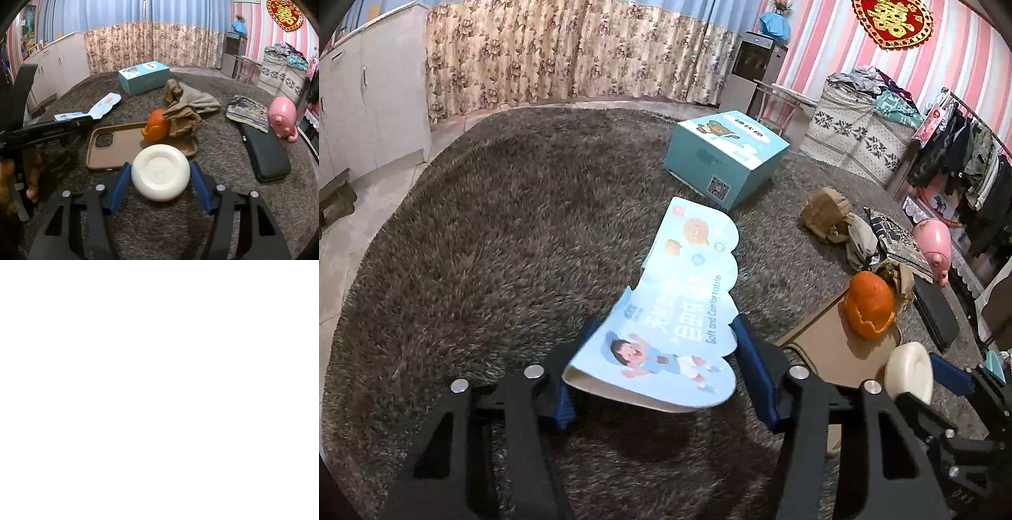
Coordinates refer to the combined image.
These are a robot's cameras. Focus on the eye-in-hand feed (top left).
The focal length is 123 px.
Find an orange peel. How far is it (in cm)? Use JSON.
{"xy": [156, 127], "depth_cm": 14.8}
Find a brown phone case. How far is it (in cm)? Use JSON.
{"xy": [119, 146], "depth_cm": 16.4}
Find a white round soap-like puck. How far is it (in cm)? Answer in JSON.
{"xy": [160, 176], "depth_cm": 10.6}
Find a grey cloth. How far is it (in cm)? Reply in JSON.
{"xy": [201, 98], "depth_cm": 21.7}
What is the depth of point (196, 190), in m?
0.090
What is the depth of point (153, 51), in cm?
189.1
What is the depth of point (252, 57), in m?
1.595
